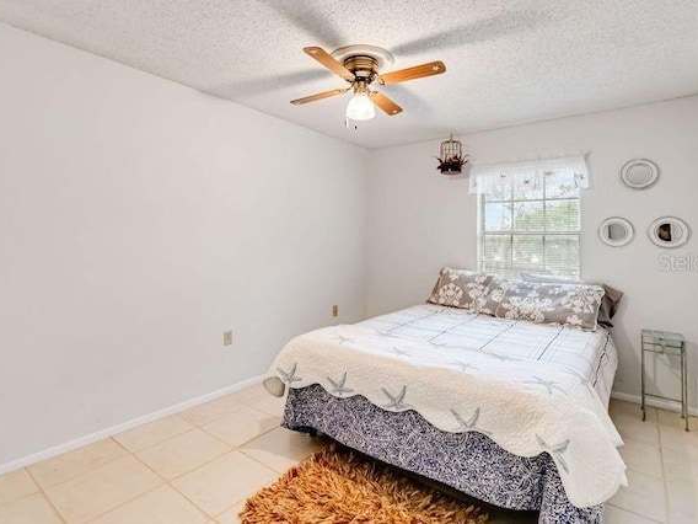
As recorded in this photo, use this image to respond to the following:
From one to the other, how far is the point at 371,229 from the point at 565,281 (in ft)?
6.89

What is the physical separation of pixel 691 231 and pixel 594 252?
0.62m

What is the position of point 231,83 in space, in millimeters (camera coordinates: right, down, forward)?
(-804, -1229, 2679)

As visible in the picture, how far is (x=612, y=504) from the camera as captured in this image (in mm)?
1778

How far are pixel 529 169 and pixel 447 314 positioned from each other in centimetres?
147

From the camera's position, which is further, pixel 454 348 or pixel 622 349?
pixel 622 349

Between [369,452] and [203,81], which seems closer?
[369,452]

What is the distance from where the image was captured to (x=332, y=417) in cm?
215

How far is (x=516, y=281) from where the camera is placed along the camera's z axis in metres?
3.27

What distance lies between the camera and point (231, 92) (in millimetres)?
2868

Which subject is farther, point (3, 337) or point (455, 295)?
point (455, 295)

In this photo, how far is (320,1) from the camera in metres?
1.72

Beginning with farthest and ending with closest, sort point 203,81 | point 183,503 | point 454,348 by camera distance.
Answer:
1. point 203,81
2. point 454,348
3. point 183,503

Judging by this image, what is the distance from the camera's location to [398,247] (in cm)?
427

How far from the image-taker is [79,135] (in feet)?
7.51

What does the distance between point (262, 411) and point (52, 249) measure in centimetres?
166

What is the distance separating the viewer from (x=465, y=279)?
3477 millimetres

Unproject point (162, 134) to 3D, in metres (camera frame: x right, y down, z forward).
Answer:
(-1.27, -0.87, 2.67)

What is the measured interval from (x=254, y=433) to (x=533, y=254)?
2.72 meters

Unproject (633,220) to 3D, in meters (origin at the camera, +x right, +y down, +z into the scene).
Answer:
(2.21, -0.32, 2.94)

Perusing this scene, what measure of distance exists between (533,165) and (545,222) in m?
0.50

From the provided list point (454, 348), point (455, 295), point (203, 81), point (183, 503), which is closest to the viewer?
point (183, 503)

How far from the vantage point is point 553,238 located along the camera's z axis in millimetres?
3319
